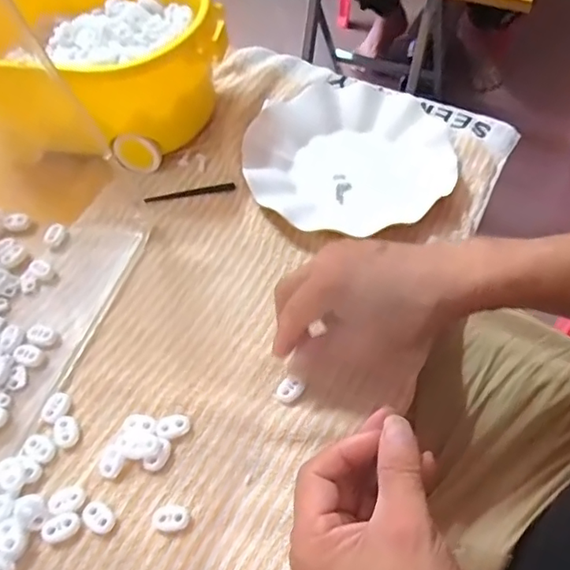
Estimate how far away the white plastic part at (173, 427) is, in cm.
36.7
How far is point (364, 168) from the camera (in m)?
0.475
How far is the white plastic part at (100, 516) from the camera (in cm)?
33.9
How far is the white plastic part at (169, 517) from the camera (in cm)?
33.9
